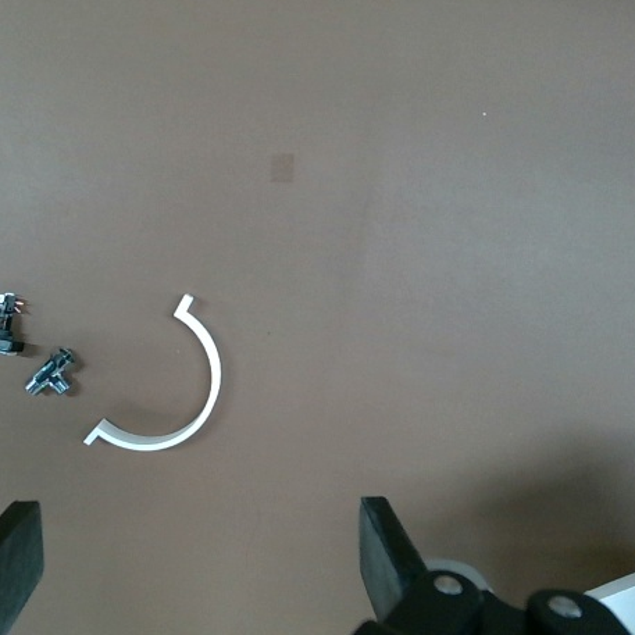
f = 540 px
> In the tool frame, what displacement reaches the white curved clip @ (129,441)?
left 10.8 centimeters / down 12.0 centimeters / forward 41.2 centimeters
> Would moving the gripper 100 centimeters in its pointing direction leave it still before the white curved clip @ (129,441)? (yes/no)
no
